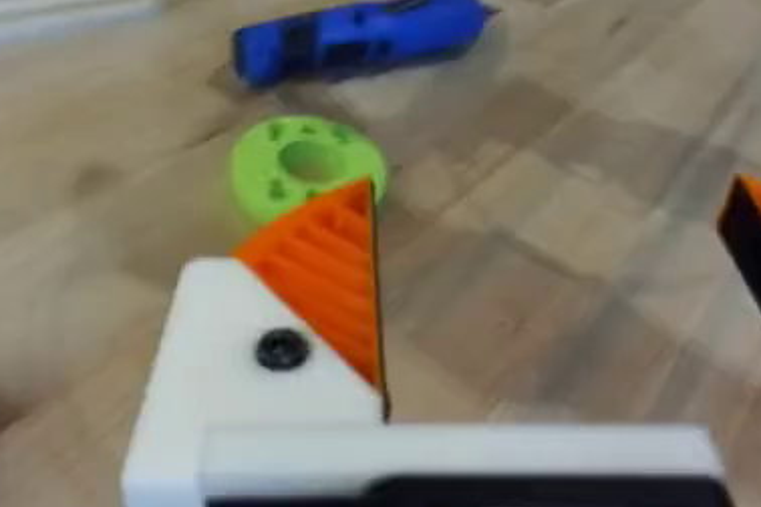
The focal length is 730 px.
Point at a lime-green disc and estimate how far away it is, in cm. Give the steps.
Pixel: (298, 155)
Edge pixels: (231, 177), (377, 149)
Span in pixels = √((377 - 231)² + (177 - 149)²) = 149 px
Actual span ≈ 8.8 cm
Distance = focal length · actual span / span in pixels = 730 · 8.8 / 149 = 43.1 cm
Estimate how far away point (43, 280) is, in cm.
34.2
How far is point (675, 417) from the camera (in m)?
0.356
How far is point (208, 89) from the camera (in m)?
0.477
